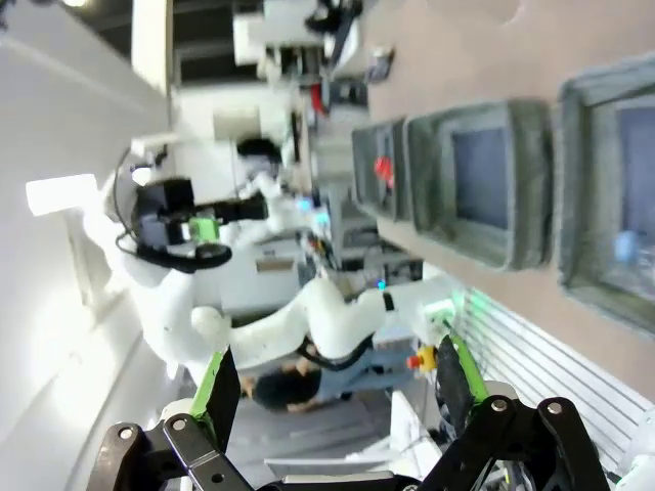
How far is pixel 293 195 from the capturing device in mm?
2523

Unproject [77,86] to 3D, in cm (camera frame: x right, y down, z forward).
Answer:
(-207.9, -140.4, 241.5)

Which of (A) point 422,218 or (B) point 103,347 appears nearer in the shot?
(A) point 422,218

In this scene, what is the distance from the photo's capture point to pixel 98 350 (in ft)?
8.218

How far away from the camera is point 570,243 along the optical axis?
12.81 inches

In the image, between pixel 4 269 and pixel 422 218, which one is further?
pixel 4 269

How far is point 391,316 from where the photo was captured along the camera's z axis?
959 mm

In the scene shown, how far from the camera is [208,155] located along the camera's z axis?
6145 millimetres

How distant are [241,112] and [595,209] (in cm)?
657.2

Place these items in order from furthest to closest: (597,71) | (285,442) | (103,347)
1. (285,442)
2. (103,347)
3. (597,71)

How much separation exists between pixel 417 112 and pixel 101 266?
2939 millimetres

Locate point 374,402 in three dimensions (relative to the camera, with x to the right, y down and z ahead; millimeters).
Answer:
(612, 1885, 4489)

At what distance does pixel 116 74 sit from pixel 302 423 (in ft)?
15.020

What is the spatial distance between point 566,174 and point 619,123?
0.287 feet

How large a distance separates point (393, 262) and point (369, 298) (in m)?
1.716

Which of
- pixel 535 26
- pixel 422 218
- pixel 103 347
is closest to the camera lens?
pixel 535 26

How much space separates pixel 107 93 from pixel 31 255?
7.037 ft

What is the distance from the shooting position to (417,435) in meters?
1.030

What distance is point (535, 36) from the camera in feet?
1.222

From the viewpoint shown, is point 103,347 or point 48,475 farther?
point 103,347

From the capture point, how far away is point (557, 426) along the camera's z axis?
80 millimetres

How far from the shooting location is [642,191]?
10.59 inches

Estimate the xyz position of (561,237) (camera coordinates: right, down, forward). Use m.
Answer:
(0.235, -0.016, 0.323)
